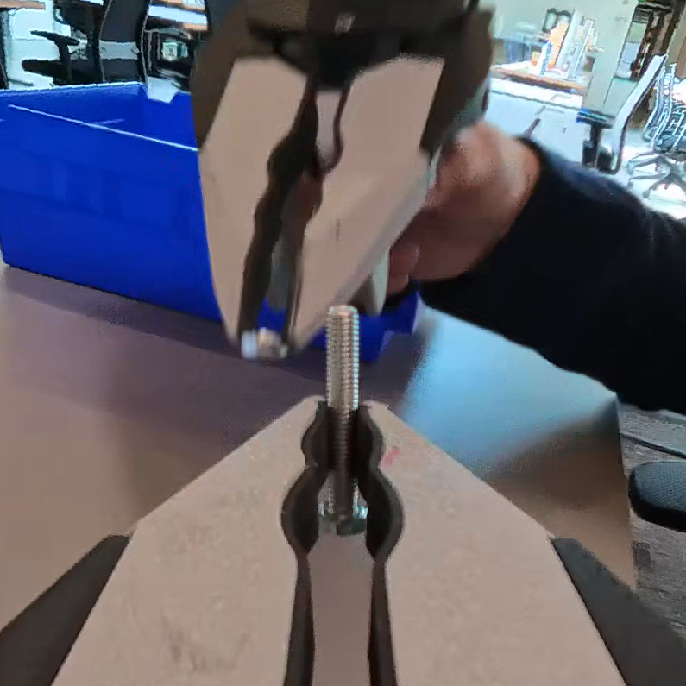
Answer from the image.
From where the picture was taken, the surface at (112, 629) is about 76 mm away.
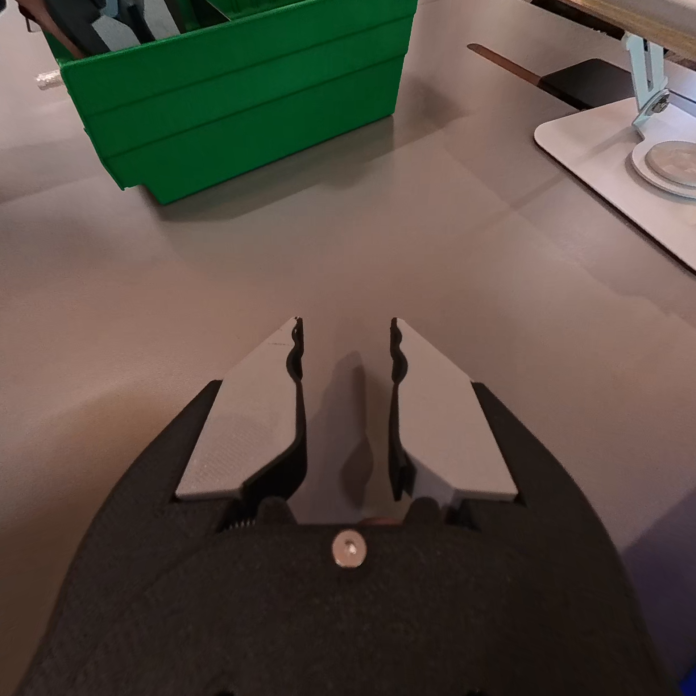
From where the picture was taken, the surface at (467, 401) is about 86 mm away.
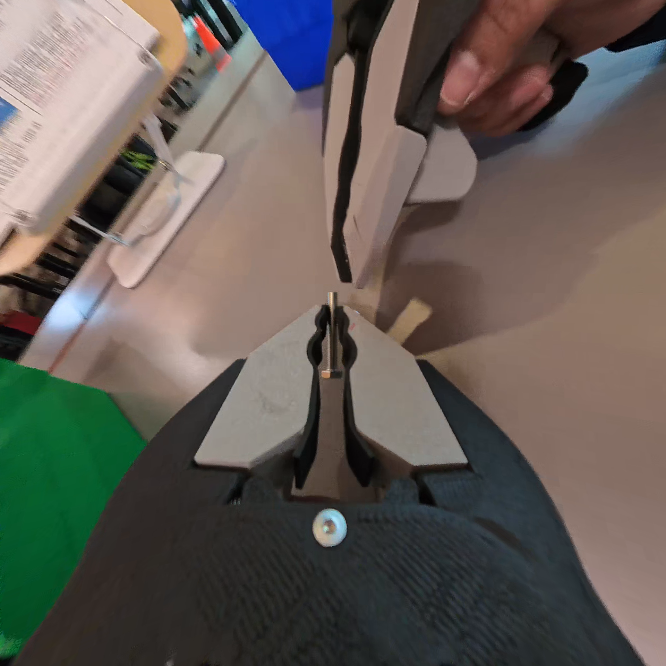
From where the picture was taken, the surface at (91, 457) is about 173 mm away.
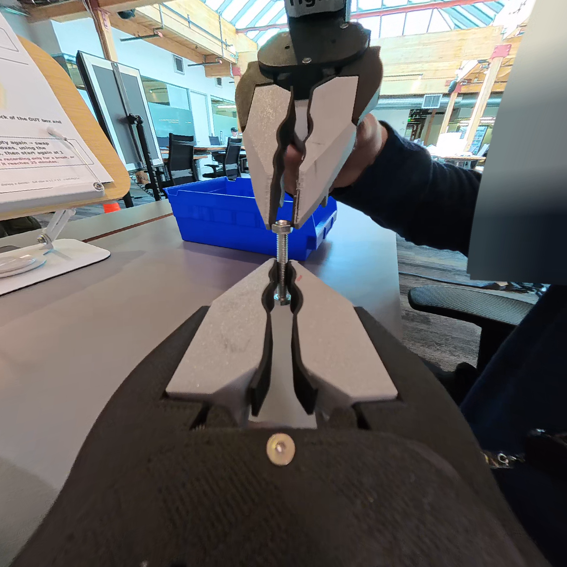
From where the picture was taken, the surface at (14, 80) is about 314 mm away.
